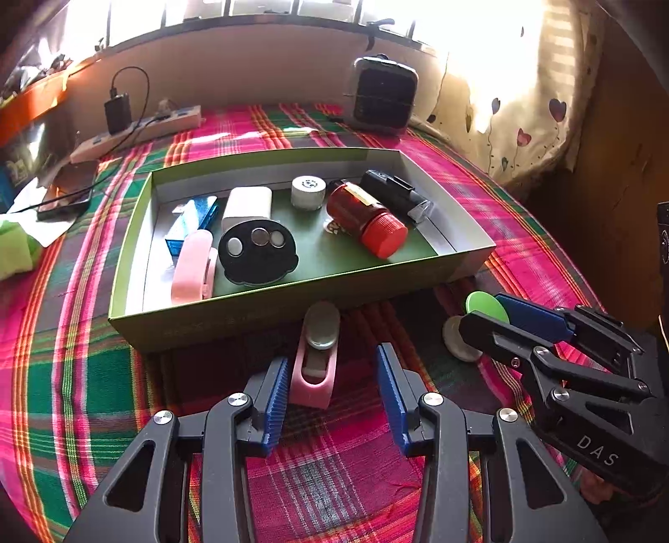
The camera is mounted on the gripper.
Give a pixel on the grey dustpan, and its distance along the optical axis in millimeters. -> The camera can't see the grey dustpan from here.
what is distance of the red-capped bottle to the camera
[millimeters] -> It's about 163 mm away.
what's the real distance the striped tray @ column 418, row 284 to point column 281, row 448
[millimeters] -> I can't see the striped tray here.
